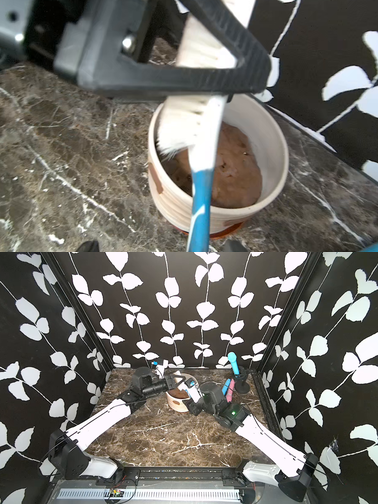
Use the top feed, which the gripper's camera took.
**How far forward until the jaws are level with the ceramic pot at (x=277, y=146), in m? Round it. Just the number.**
0.21

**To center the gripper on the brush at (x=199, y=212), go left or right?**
right

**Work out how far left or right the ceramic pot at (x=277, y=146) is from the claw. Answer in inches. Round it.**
right: 7

